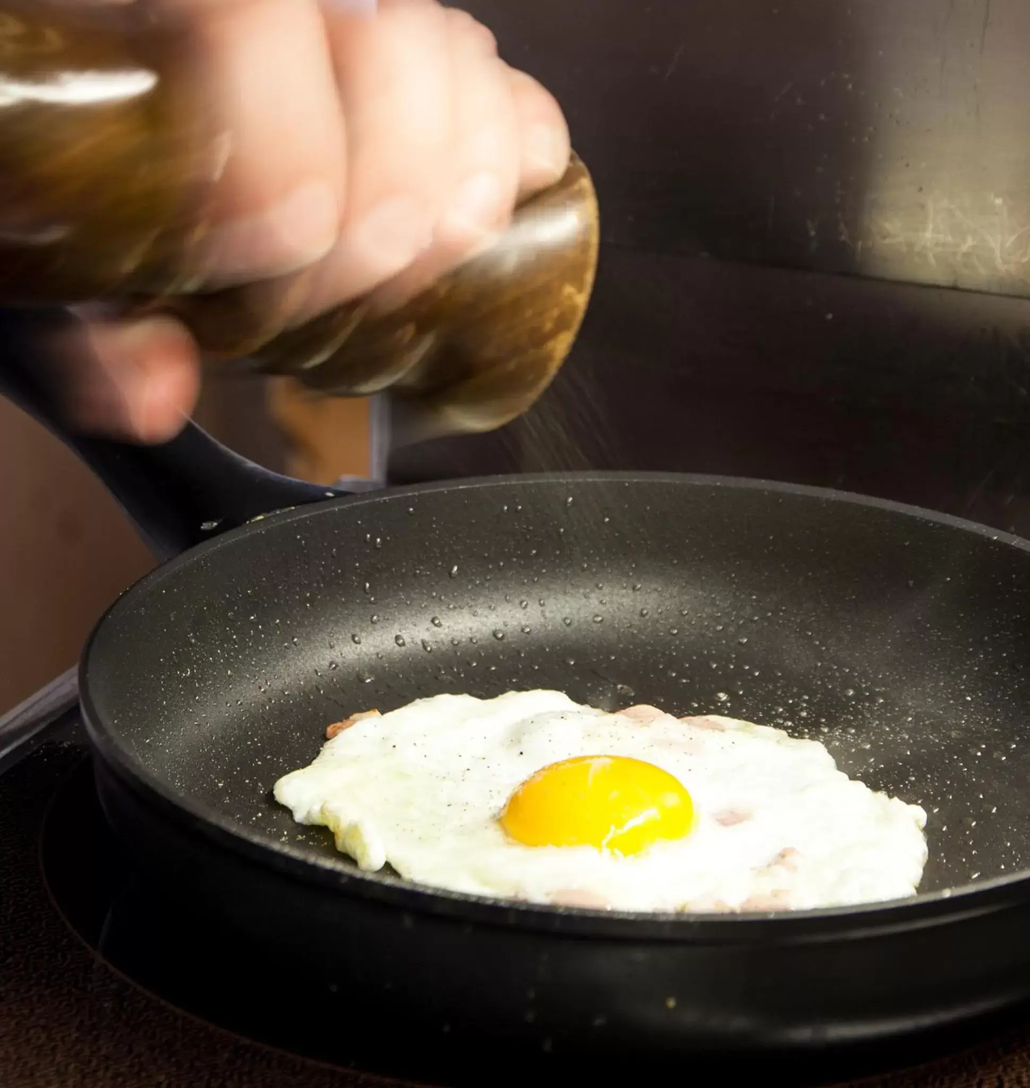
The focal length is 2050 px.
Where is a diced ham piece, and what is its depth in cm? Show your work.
Location: (579, 899)
Opposite edges: (551, 894), (610, 904)
Size in pixels = sqrt((610 - 551)^2 + (904 - 894)^2) = 60 px
Actual size: about 1.2 cm
Depth = focal length * actual size / size in pixels = 2050 * 1.2 / 60 = 41.0 cm
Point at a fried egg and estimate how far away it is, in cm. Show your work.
Location: (606, 805)
Opposite edges: (285, 778), (921, 843)
Size in pixels = sqrt((921 - 285)^2 + (843 - 778)^2) = 639 px
Actual size: about 13.4 cm
Depth = focal length * actual size / size in pixels = 2050 * 13.4 / 639 = 43.0 cm
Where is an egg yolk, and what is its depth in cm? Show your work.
Location: (598, 805)
Opposite edges: (505, 807), (692, 803)
Size in pixels = sqrt((692 - 505)^2 + (807 - 803)^2) = 187 px
Actual size: about 3.8 cm
Depth = focal length * actual size / size in pixels = 2050 * 3.8 / 187 = 41.7 cm
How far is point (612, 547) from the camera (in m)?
0.537
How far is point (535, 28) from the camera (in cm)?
57.6
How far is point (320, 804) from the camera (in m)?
0.437
